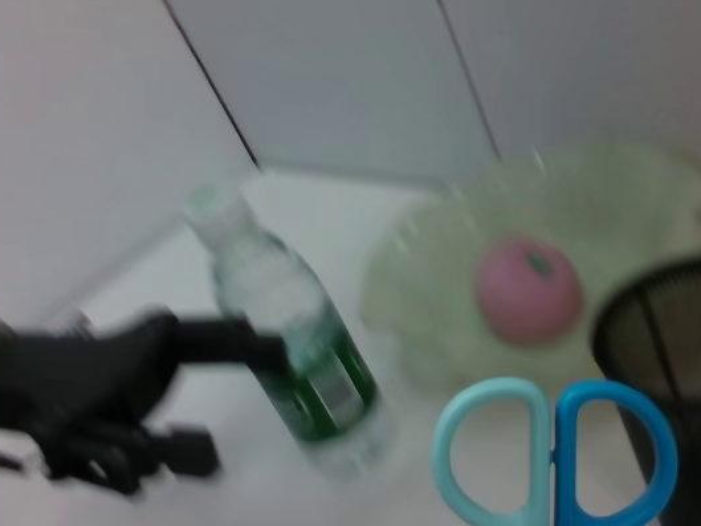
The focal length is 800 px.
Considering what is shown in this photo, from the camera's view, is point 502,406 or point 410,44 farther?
point 410,44

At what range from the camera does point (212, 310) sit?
0.745 meters

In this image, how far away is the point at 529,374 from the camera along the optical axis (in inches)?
18.50

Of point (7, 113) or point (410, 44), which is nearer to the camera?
point (410, 44)

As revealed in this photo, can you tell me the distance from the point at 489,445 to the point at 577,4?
0.895ft

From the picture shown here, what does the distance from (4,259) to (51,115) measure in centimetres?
15.3

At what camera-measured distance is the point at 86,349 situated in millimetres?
394

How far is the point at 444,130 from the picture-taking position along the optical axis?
2.190ft

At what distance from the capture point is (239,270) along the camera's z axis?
429 mm

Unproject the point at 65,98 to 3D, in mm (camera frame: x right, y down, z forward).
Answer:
(-292, -169, 828)

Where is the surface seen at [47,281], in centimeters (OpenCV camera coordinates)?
(-31.9, 1.9, 84.9)

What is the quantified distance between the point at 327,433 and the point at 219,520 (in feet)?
0.336

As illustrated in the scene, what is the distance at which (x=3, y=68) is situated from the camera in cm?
78.8

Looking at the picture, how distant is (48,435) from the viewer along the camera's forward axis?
35.5 cm

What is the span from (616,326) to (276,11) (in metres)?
0.498

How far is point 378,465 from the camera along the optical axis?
48.6cm

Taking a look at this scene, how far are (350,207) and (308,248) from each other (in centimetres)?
6.8

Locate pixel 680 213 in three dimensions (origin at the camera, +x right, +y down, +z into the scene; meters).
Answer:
(0.205, -0.031, 0.501)

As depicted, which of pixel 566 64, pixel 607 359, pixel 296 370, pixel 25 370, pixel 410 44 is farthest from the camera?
pixel 410 44

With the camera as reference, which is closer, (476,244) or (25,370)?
(25,370)

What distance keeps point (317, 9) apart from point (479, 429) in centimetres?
39.2

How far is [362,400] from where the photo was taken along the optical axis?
47.1 centimetres

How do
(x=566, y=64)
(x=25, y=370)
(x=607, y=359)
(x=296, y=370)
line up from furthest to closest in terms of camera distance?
(x=566, y=64), (x=296, y=370), (x=25, y=370), (x=607, y=359)
